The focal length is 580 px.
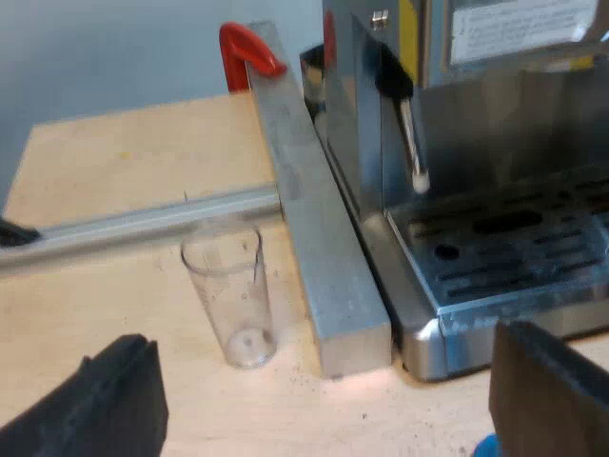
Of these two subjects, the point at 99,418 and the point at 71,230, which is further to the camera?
the point at 71,230

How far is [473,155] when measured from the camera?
1.454 ft

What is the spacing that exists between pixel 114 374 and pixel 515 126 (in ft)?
1.318

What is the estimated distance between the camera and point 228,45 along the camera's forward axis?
2.320 ft

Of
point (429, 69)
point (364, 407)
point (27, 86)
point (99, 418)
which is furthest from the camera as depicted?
point (27, 86)

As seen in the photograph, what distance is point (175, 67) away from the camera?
47.31 inches

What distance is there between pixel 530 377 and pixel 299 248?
345mm

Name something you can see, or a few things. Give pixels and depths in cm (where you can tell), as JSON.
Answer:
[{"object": "espresso machine", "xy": [476, 143], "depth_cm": 43.6}, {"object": "steam wand", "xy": [412, 143], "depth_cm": 41.3}, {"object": "metal bar", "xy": [320, 228], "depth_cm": 45.7}, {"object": "red clamp", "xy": [245, 49], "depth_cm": 67.8}, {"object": "clear measuring glass", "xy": [235, 298]}, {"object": "wooden table", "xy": [124, 162], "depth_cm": 64.0}]

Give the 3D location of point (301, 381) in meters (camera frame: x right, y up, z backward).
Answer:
(-0.008, -0.099, -0.412)

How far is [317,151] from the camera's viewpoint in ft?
1.768

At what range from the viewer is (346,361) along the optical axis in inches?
15.68

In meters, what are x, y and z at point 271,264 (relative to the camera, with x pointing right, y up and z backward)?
(-0.035, -0.019, -0.503)

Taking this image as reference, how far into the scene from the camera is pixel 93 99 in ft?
3.961

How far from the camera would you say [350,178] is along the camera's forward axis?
1.556ft

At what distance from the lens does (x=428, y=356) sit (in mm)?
376

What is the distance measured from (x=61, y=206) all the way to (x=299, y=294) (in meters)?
0.282

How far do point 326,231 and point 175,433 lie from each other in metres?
0.183
